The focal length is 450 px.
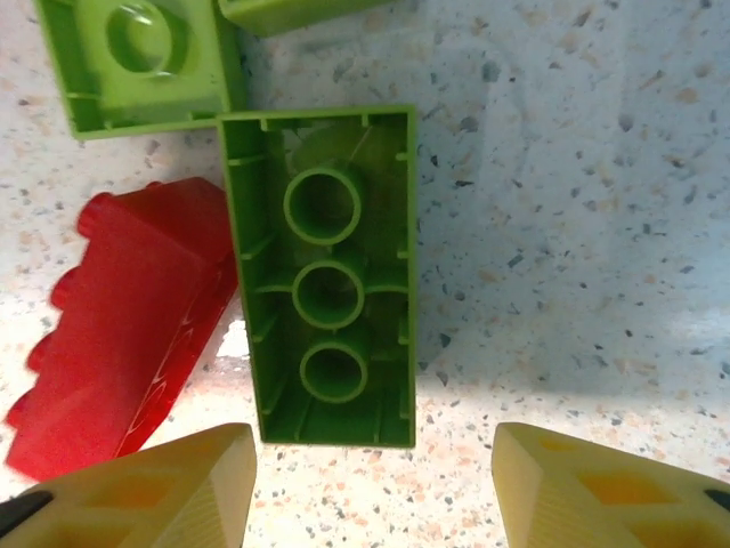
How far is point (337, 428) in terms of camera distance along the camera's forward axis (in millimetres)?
90

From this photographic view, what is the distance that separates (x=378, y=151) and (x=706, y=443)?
10.5 cm

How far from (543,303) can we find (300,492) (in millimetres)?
83

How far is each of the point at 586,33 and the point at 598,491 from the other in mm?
80

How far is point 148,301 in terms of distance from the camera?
0.242ft

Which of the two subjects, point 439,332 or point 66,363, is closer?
point 66,363

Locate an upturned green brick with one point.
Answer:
[325,274]

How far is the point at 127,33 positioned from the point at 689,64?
103 mm

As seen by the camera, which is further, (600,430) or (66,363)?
(600,430)

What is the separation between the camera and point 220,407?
117mm

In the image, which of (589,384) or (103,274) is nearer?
(103,274)

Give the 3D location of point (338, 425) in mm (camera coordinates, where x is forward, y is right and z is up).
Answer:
(91, -6, -30)

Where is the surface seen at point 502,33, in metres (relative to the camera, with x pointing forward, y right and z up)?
(0.083, 0.025, 0.046)

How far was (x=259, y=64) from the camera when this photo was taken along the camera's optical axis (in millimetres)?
89

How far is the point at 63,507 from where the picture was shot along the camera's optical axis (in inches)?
2.35

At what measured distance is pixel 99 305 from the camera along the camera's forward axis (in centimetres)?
7.5

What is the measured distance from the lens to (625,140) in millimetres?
87

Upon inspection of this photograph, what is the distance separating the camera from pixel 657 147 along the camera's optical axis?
0.285 feet
